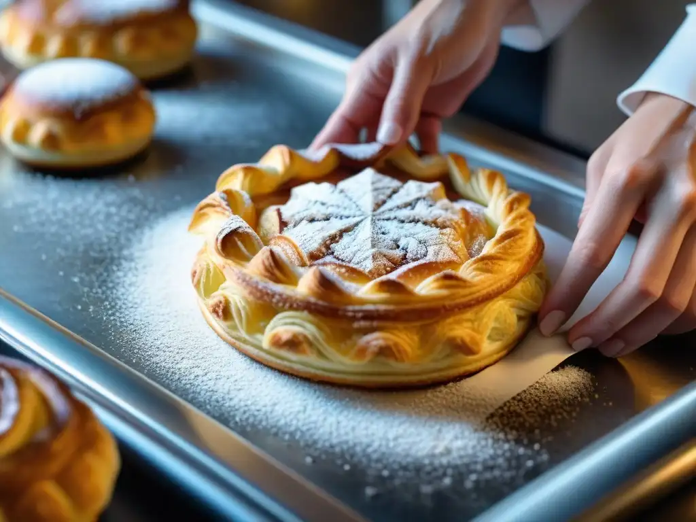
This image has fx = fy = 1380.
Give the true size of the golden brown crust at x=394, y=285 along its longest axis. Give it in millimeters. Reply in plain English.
around 165 mm
